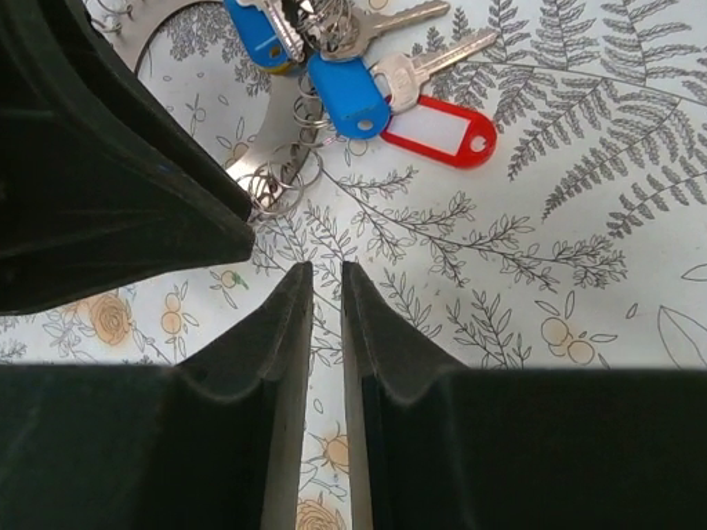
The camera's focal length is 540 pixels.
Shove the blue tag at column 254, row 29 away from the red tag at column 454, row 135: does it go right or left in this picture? Left
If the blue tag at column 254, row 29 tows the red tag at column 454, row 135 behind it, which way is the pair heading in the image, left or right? Left
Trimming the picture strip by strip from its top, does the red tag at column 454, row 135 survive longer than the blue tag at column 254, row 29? Yes
